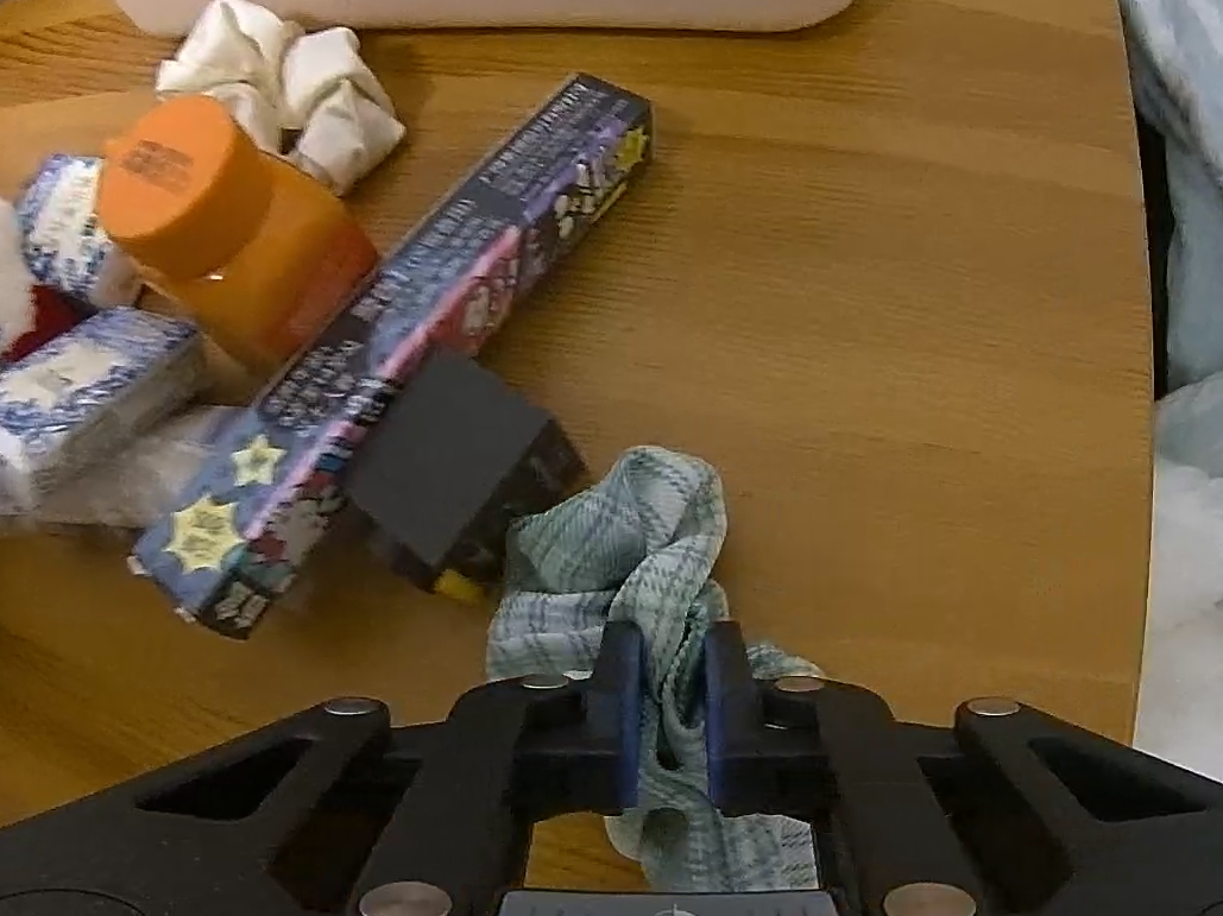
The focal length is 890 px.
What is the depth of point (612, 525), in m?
0.139
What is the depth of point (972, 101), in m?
0.214
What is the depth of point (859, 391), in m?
0.191
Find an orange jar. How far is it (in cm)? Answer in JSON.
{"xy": [225, 227], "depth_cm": 15.9}
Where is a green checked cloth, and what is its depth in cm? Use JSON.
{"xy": [629, 535], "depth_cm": 13.8}
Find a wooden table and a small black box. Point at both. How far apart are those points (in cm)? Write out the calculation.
Wooden table: pixel (855, 273), depth ≈ 20.0 cm
Small black box: pixel (451, 471), depth ≈ 17.5 cm
Difference across the image ≈ 9.7 cm
Depth difference = 20.0 - 17.5 = 2.5 cm
Distance = √(difference across the image² + depth difference²) = √(9.7² + 2.5²) = 10.0 cm
